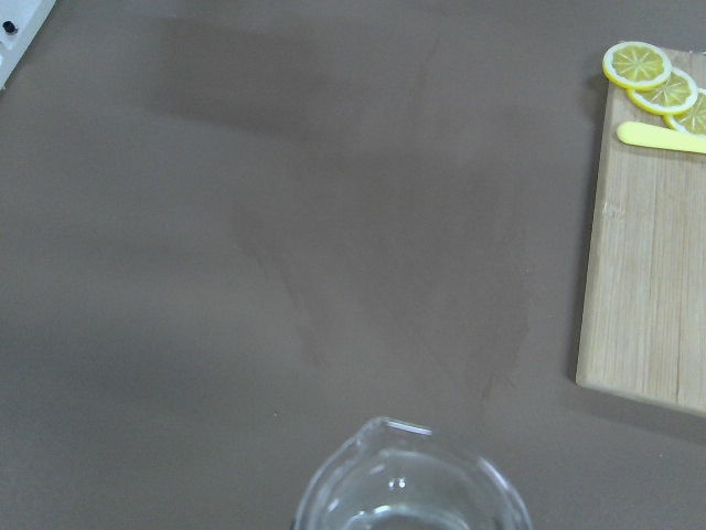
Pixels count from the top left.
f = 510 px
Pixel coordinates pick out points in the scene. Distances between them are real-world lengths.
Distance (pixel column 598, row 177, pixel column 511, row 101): 11 centimetres
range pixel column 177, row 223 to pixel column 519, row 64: 35 centimetres
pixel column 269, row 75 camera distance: 50 centimetres
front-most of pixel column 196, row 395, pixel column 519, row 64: pixel column 196, row 395
